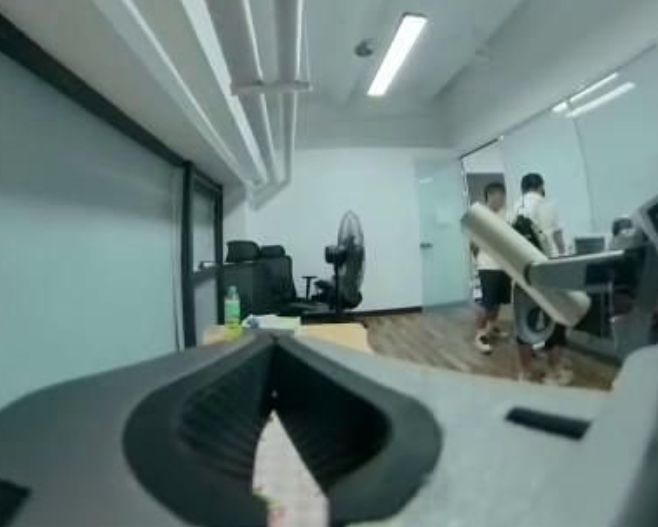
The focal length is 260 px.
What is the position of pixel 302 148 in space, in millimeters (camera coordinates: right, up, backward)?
(-341, 1572, -3358)

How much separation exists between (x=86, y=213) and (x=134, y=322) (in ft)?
2.05

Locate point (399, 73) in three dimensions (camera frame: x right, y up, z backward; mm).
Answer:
(1040, 2441, -2915)

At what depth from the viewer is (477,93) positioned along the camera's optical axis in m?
2.92

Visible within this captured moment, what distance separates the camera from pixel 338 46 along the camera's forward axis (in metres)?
2.24

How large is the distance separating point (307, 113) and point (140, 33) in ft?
10.48

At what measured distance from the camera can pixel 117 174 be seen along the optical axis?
0.90m

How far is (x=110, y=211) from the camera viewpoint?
0.89 metres

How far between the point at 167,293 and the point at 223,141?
1.19 metres

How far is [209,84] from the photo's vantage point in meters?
0.99

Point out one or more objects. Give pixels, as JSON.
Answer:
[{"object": "tube", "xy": [521, 265]}]

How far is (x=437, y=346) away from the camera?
2699 millimetres

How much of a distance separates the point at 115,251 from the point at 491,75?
13.513ft

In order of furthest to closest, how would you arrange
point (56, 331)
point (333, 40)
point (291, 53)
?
point (333, 40) → point (291, 53) → point (56, 331)

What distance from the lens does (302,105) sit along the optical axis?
129.68 inches

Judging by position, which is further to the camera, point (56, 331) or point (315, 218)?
point (315, 218)

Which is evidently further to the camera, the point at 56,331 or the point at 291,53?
the point at 291,53

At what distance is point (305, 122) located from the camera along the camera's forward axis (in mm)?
3330
